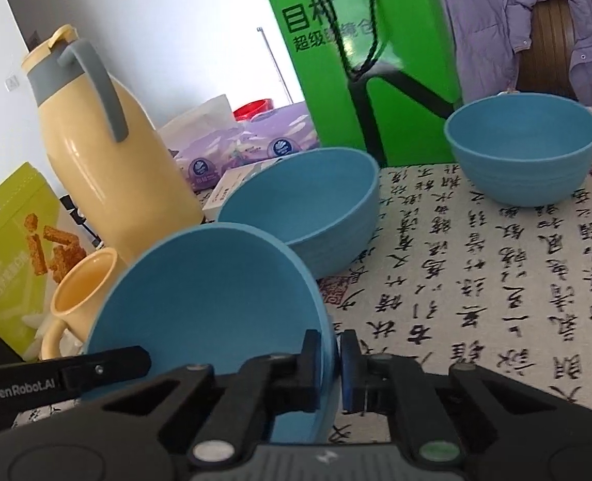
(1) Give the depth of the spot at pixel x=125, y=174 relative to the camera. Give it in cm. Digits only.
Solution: 41.0
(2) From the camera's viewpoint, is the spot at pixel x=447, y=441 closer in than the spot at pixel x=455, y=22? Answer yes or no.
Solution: Yes
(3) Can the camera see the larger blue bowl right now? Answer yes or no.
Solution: Yes
